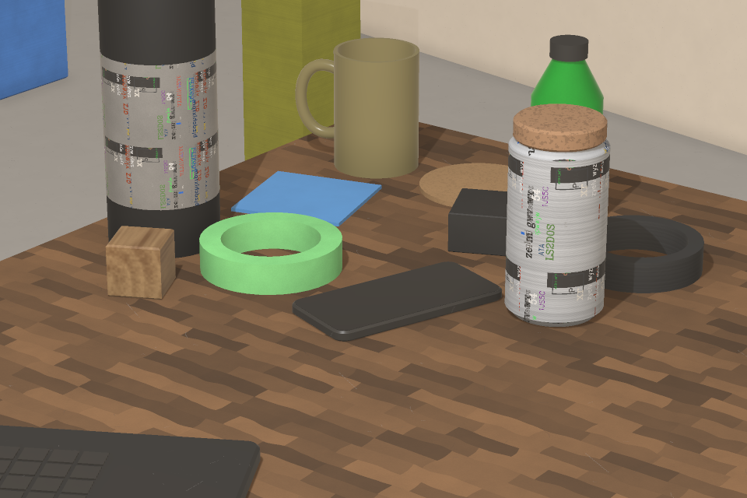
Please tell me the depth of the phone near <396, 300> as seen from the camera.
1) 1.64 m 2) 5.40 m 3) 2.98 m 4) 9.80 m
Answer: 1
Looking at this photo, what's the depth of pixel <548, 157>?
1) 2.52 m 2) 1.57 m
Answer: 2
depth from camera for the mug near <369, 106>
1) 1.14 m 2) 1.88 m
Answer: 2
